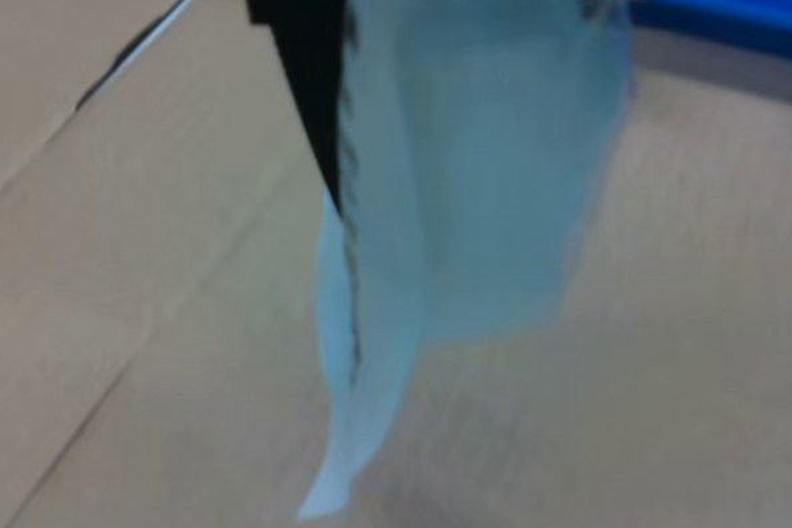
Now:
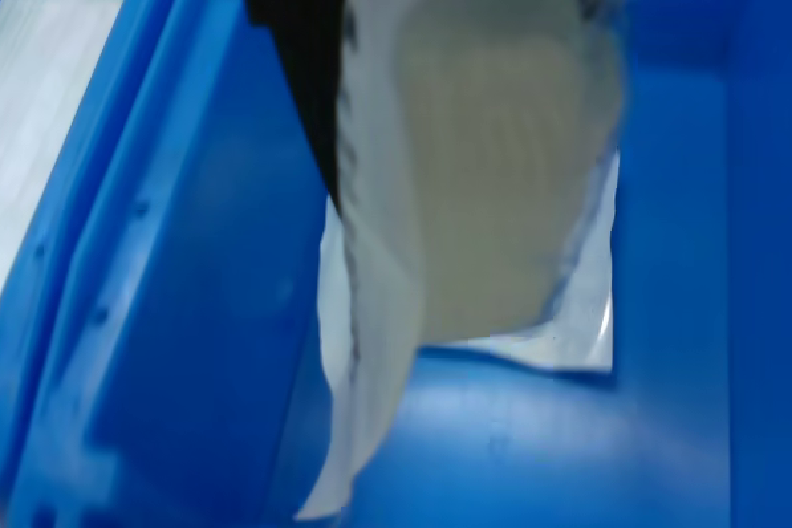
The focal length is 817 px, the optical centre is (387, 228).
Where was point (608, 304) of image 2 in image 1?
out of view
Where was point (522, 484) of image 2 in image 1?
out of view
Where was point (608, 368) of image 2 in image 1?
out of view
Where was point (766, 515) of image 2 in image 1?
out of view
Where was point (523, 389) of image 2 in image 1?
out of view
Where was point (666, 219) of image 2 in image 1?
out of view
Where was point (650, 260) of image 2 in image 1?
out of view
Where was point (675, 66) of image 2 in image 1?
out of view
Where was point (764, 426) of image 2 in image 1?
out of view
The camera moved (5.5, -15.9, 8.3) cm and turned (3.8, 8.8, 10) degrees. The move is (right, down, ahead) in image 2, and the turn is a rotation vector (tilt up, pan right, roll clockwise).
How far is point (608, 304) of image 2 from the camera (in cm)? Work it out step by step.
In image 1: out of view, so can't triangulate
Depth: about 25.7 cm
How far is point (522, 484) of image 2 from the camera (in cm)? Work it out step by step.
In image 1: out of view, so can't triangulate
Depth: about 23.4 cm
